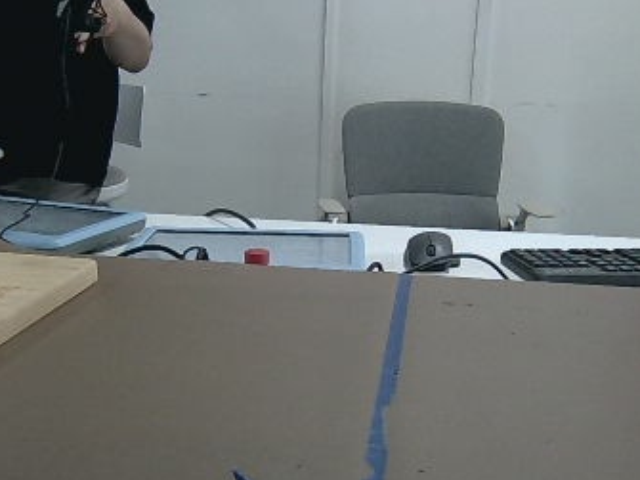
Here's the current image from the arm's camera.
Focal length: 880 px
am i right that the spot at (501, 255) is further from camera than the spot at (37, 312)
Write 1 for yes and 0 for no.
1
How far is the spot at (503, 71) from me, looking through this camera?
roughly 253 cm
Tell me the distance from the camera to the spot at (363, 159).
roughly 238 cm
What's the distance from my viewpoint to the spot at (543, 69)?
roughly 252 cm
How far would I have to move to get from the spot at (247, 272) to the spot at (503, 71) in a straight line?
roughly 197 cm
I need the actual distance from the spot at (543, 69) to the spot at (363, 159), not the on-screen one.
roughly 58 cm
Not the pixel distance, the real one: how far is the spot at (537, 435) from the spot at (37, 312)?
roughly 33 cm
